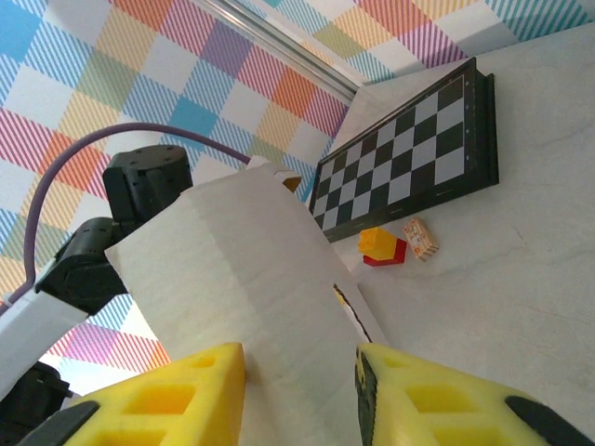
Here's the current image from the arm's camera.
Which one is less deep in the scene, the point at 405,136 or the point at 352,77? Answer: point at 405,136
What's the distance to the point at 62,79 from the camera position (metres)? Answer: 0.678
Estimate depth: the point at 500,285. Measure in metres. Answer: 0.373
